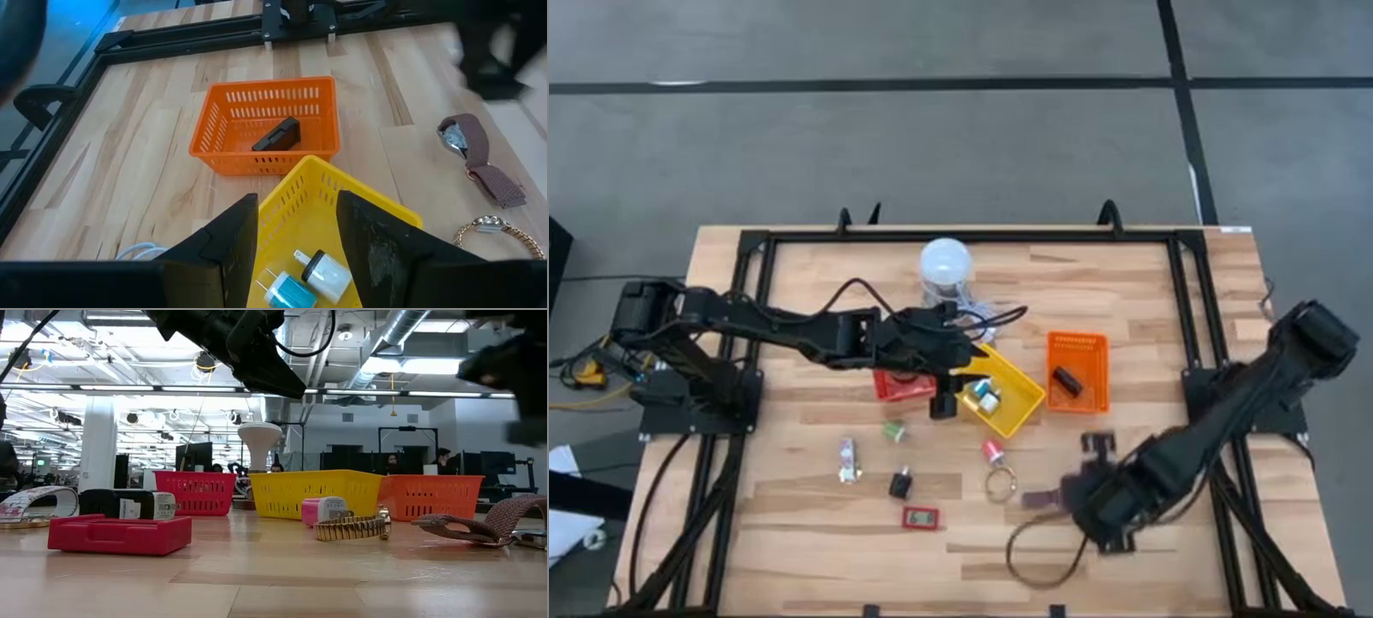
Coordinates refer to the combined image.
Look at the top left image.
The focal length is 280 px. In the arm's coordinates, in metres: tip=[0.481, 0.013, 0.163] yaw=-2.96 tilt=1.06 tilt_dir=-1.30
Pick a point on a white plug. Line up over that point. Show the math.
White plug: pixel (323, 273)
Going straight down, the gripper lands at: (318, 295)
Gap right in the picture ≈ 0.006 m
Gap up in the picture ≈ 0.015 m
Picture right, in the arm's axes = (cos(yaw), sin(yaw)) = (cos(-2.96), sin(-2.96)) = (-0.984, -0.181)
Picture up, in the arm's axes = (-sin(yaw), cos(yaw)) = (0.181, -0.984)
Move = gap right × picture right + gap up × picture up = 0.006 × (-0.984, -0.181) + 0.015 × (0.181, -0.984) = (-0.003, -0.016) m
Target = tip + move = (0.481, 0.013) + (-0.003, -0.016) = (0.478, -0.003) m
Length of the move = √((-0.003)² + (-0.016)²) = 0.016 m
Already lined up (within 0.02 m)? 0.016 < 0.02, so yes
